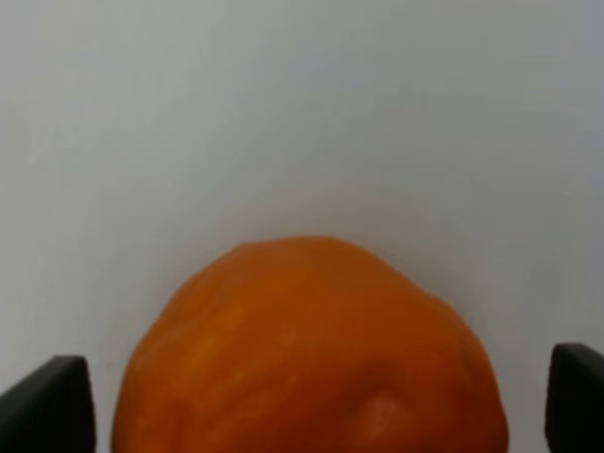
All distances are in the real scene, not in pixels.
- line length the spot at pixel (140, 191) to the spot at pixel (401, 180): 6.0cm
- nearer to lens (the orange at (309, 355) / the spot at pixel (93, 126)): the orange at (309, 355)
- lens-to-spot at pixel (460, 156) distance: 14.2cm
